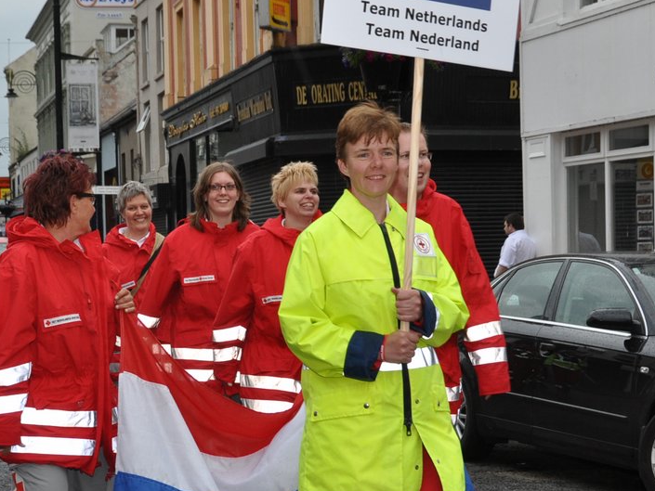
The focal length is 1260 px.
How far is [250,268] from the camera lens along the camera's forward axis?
5849 mm

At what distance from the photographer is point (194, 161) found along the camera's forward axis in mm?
33820

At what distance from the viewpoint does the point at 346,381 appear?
4083mm

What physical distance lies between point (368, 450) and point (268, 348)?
2.03 m

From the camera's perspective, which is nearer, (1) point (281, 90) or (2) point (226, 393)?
(2) point (226, 393)

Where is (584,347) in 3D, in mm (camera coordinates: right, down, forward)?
(1672, 672, 8411)

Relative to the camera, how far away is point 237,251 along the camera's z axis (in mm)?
5973

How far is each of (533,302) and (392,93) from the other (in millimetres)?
4210

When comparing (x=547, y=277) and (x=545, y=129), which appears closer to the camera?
(x=547, y=277)

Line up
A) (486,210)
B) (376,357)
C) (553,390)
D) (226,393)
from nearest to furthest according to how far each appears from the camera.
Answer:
(376,357) < (226,393) < (553,390) < (486,210)

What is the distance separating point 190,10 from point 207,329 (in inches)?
1085

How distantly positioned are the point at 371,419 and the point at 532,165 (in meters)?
16.5

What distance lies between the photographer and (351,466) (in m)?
4.02

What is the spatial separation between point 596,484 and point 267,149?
1820 centimetres

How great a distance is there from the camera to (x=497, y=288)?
9681 mm

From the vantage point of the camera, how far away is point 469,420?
9.37 metres

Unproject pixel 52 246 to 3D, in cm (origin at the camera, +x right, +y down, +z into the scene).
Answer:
(-109, 0, 494)

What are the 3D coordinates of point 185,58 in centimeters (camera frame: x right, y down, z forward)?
(-393, -514, 3491)

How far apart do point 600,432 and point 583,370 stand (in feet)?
1.41

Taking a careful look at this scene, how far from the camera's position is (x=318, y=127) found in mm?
25916

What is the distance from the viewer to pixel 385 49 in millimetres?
4491

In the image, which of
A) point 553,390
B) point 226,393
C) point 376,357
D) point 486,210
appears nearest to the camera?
point 376,357

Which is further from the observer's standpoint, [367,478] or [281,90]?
[281,90]
